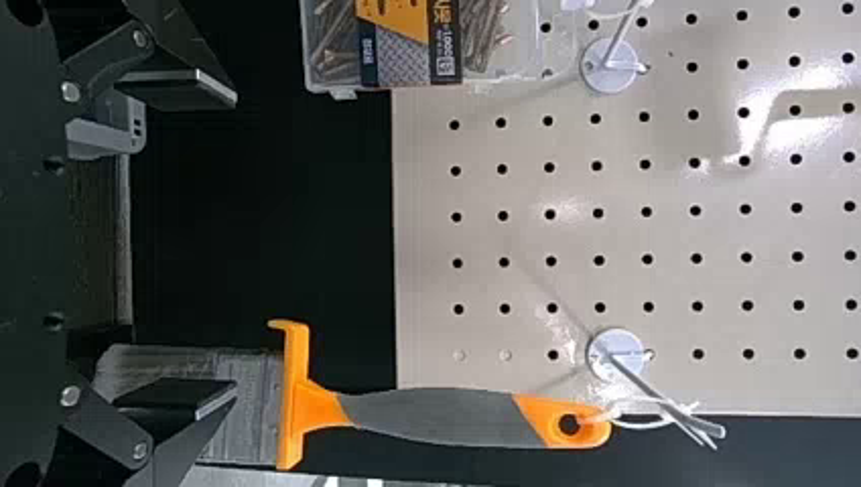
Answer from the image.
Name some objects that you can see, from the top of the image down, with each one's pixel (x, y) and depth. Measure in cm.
- metal pegboard hook: [610, 65]; 27.3 cm
- white pegboard: [705, 210]; 27.3 cm
- metal pegboard hook: [616, 354]; 27.5 cm
- orange gray scraper: [451, 416]; 19.1 cm

